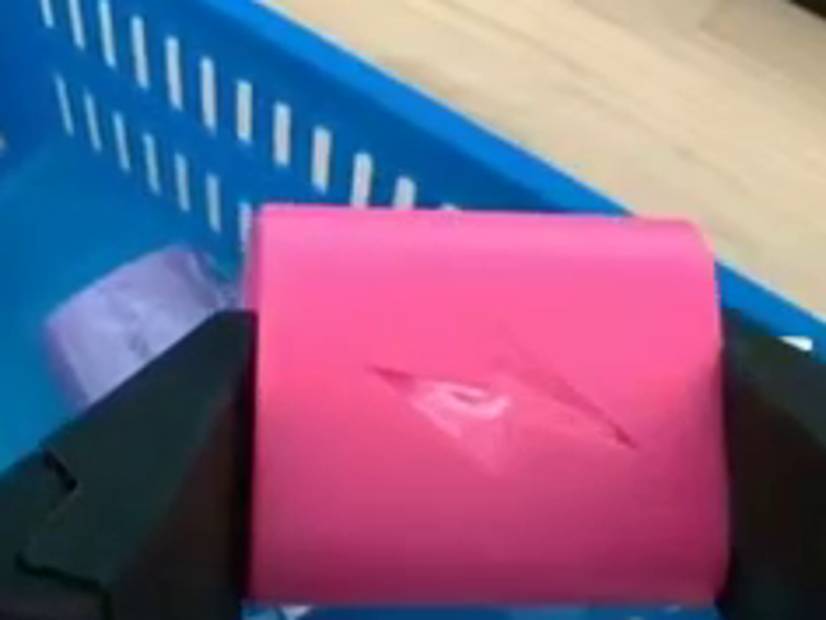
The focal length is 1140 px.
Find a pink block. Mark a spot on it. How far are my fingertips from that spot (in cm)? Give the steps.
Where the fingertips would meet: pixel (467, 358), depth ≈ 10.9 cm
Pink block: pixel (484, 345), depth ≈ 9.1 cm
Forward = object depth - fingertip depth = 9.1 - 10.9 = -1.8 cm
Right of the fingertips ≈ 0.0 cm
Down from the fingertips ≈ -0.4 cm
Distance = √(forward² + right² + down²) = √((-1.8)² + 0.0² + (-0.4)²) = 1.8 cm
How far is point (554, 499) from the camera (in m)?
0.088
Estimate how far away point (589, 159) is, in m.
0.207
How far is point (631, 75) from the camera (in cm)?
22.0
